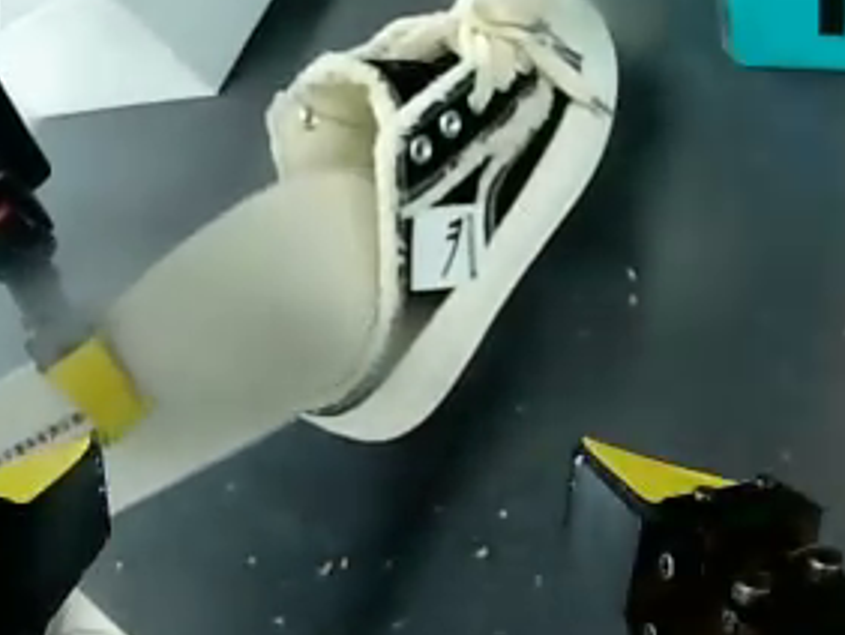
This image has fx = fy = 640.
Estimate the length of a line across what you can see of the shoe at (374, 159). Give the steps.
Actual span ≈ 13.2 cm
Edge pixels: (280, 97), (528, 260)
Span in the image = √((528 - 280)² + (260 - 97)²) = 297 px
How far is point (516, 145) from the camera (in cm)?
26.5
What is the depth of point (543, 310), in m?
0.274
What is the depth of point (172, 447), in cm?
23.3
